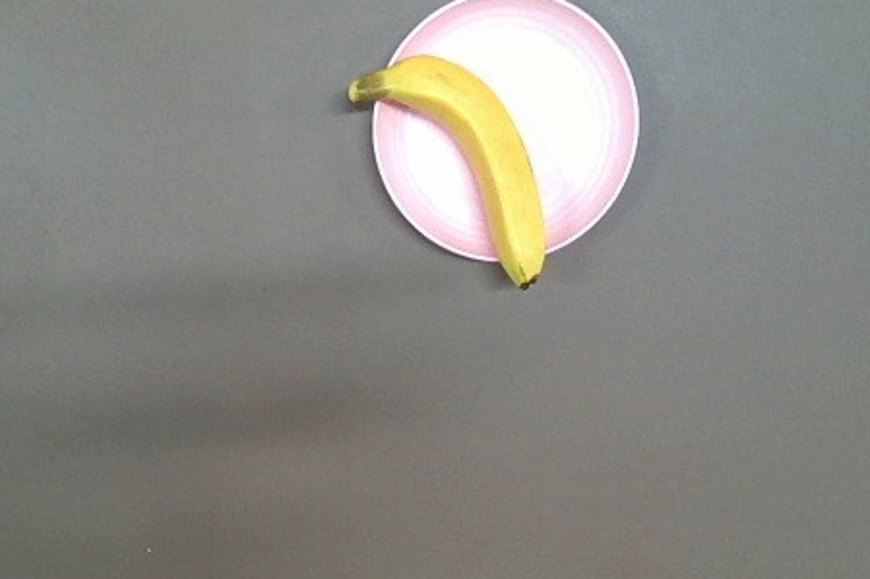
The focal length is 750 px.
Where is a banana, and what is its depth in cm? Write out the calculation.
Pixel: (436, 88)
Endpoints: (394, 65), (543, 231)
Size in pixels = sqrt((543 - 394)^2 + (231 - 65)^2) = 223 px
Physical size: about 15.9 cm
Distance = focal length * physical size / size in pixels = 750 * 15.9 / 223 = 53.5 cm
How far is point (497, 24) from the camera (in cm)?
55.1
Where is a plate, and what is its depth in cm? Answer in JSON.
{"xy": [560, 78], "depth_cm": 55.7}
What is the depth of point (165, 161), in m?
0.593
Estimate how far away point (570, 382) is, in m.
0.620
